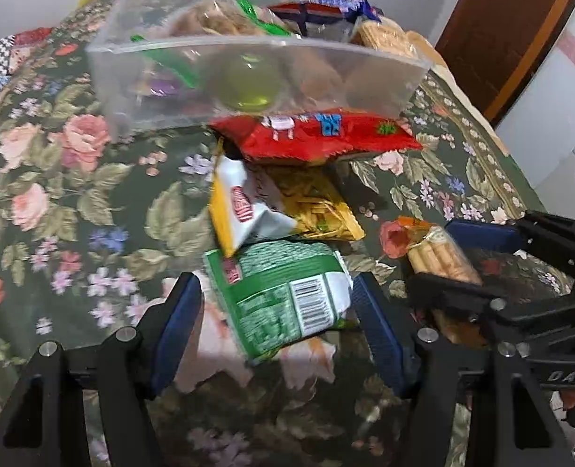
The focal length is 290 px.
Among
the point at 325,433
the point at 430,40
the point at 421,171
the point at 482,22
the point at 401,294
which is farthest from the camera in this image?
the point at 430,40

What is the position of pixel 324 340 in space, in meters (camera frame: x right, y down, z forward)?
(0.018, 0.051, 0.130)

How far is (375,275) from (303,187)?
64 mm

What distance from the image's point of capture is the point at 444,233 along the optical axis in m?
0.148

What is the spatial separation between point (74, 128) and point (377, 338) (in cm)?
23.9

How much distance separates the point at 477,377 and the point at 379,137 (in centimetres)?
11.0

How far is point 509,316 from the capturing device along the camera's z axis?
8.8 cm

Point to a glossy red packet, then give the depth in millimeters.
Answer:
(316, 134), 116 millimeters

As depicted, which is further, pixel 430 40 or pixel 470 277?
pixel 430 40

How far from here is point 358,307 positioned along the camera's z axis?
0.351 feet

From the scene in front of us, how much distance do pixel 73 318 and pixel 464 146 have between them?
347mm

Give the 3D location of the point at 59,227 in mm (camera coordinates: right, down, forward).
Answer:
(-140, 0, 137)

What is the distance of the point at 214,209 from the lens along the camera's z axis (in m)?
0.129

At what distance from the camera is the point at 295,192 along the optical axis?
148mm

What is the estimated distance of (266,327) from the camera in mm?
118

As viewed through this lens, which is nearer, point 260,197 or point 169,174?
point 260,197

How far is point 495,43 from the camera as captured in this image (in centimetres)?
119.7

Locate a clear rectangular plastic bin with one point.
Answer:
(249, 73)

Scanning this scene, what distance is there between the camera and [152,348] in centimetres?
7.1

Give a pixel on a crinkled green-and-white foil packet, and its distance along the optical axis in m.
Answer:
(282, 294), 0.121 m
